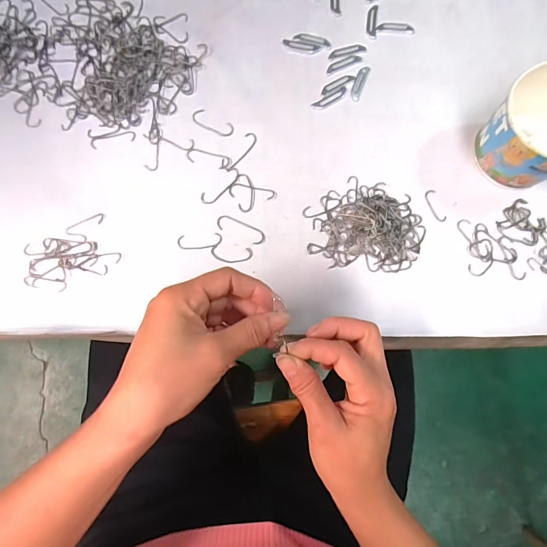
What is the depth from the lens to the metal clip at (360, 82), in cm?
39.3
